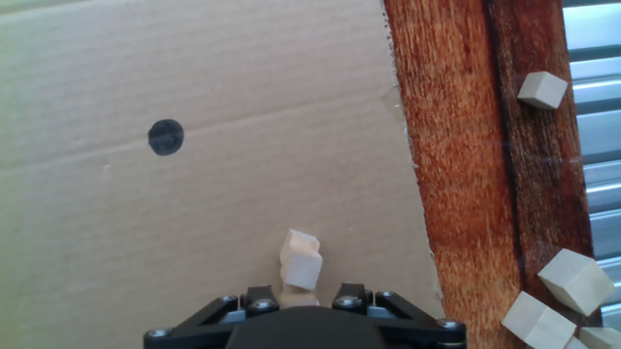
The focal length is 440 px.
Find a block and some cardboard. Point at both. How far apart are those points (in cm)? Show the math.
Block: at (572, 275), depth ~ 31.1 cm
Cardboard: at (143, 234), depth ~ 27.8 cm
Gap in the image plane ~ 29.3 cm
Depth gap = 31.1 - 27.8 = 3.3 cm
Straight-line distance = sqrt(gap in the image plane**2 + depth gap**2) = sqrt(29.3**2 + 3.3**2) = 29.5 cm
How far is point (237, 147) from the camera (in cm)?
28.3
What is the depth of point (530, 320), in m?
0.313
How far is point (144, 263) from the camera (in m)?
0.280
